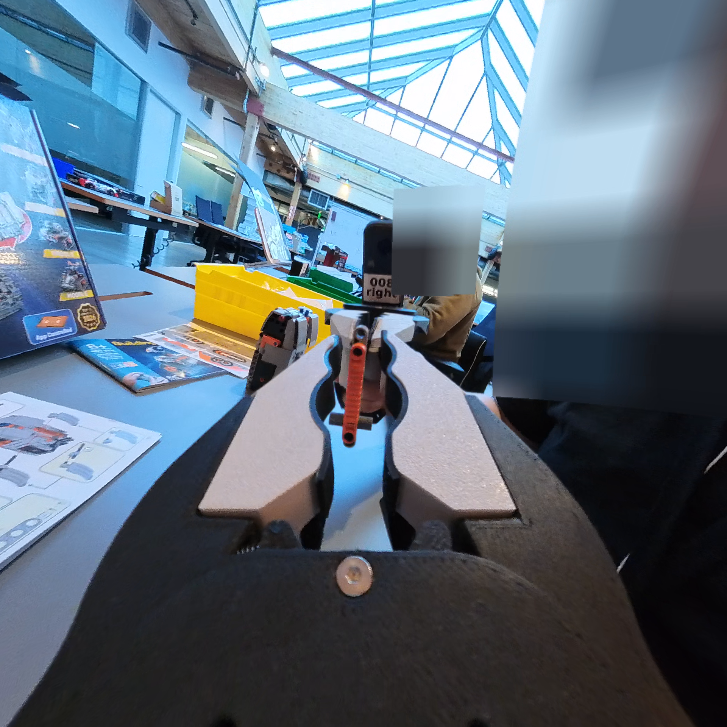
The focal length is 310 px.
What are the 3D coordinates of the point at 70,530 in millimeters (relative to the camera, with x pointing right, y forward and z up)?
(-172, 179, -98)

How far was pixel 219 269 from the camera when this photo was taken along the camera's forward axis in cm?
63.6

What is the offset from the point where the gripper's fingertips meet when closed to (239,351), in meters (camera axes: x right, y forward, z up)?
(-0.208, 0.358, 0.006)

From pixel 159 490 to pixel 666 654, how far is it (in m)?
0.297

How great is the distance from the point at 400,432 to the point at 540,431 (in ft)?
1.291

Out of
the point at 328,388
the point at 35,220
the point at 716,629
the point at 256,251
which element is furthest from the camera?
the point at 256,251

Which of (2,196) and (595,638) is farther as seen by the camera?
(2,196)

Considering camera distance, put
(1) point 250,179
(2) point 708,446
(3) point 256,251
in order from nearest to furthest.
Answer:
(2) point 708,446 < (1) point 250,179 < (3) point 256,251

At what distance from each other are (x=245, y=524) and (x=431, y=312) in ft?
3.820

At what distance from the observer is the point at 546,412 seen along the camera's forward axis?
0.383 metres

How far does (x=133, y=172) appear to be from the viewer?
474.1 cm

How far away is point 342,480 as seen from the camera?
30.6 centimetres

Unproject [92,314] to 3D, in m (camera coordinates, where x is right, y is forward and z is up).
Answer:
(-0.314, 0.354, 0.057)

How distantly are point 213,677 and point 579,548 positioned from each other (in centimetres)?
6.3

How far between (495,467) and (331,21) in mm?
7323

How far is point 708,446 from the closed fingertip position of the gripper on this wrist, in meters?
0.254

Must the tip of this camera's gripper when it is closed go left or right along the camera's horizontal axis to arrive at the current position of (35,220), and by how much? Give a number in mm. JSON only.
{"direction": "left", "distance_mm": 316}

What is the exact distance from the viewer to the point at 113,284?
1.991 ft

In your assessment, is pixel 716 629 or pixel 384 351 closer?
pixel 384 351

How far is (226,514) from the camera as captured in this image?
64mm

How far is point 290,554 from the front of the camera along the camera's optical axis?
5.3cm

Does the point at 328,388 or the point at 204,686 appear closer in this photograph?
the point at 204,686

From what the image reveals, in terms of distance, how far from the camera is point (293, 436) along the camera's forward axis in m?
0.081

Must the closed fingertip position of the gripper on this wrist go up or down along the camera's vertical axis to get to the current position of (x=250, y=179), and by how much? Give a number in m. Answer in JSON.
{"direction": "up", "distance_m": 0.796}

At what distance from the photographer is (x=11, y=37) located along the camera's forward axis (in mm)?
3162

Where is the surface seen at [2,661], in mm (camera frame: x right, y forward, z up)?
(-149, 126, -123)

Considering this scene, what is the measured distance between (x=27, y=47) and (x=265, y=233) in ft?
15.535
